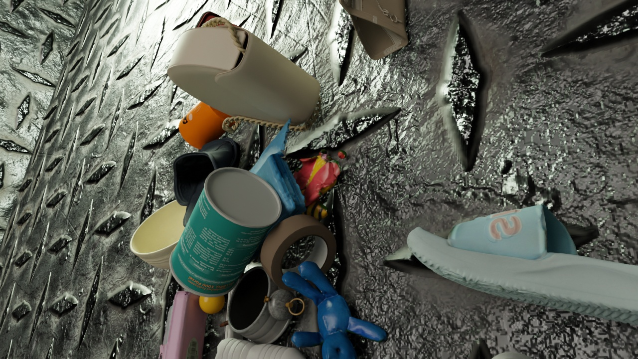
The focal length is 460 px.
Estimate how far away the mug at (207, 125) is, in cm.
91.6
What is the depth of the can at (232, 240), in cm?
59.6
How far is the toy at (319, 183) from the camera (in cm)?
63.9
